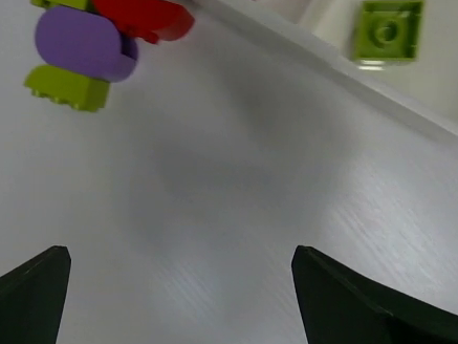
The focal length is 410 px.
Q: If the purple lego at pixel 81,42 were pushed sideways until it fit snugly against the green lego at pixel 388,23, which way would it travel in the photo, left or right?
A: Right.
Q: Reading the image from its right edge, does the purple lego at pixel 81,42 come later than the green lego at pixel 388,23?
A: Yes.
